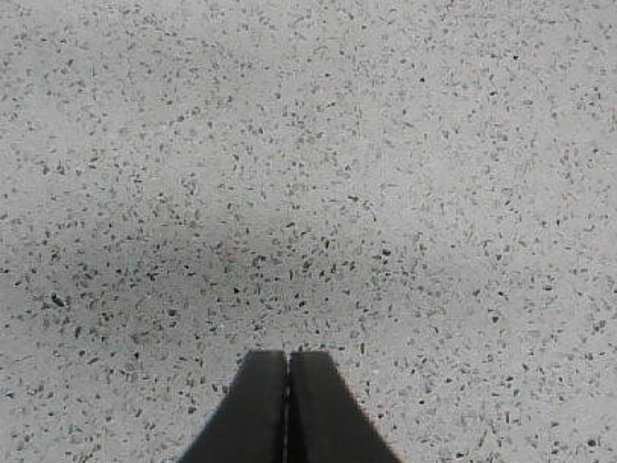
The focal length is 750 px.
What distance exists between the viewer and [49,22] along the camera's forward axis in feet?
0.970

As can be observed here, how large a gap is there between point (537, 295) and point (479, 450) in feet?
0.199

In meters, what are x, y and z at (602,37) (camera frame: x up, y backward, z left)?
(0.081, -0.318, -0.123)

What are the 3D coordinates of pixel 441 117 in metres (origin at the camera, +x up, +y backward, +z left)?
(0.045, -0.299, -0.053)

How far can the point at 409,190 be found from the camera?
28.8 centimetres

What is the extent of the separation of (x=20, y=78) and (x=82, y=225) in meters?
0.066

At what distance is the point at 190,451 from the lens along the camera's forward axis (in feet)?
0.273

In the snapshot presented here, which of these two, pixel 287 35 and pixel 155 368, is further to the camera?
pixel 287 35

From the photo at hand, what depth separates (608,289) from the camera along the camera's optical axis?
0.928ft

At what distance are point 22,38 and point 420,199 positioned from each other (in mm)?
168

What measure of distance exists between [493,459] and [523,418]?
1.8 centimetres

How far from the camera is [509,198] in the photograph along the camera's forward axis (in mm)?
291

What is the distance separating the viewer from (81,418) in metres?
0.250

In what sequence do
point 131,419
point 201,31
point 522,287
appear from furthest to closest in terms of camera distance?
point 201,31, point 522,287, point 131,419

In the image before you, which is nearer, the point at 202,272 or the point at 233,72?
the point at 202,272

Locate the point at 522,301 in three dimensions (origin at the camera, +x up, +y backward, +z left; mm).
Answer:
(-26, -278, -78)

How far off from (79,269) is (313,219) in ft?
0.285

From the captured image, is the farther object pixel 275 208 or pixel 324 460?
pixel 275 208

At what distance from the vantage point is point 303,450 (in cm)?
8.8

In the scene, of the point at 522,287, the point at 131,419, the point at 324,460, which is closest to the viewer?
the point at 324,460

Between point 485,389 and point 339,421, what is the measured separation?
18.8 centimetres

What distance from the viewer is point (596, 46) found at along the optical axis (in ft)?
1.038

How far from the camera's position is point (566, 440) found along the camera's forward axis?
26.4 cm
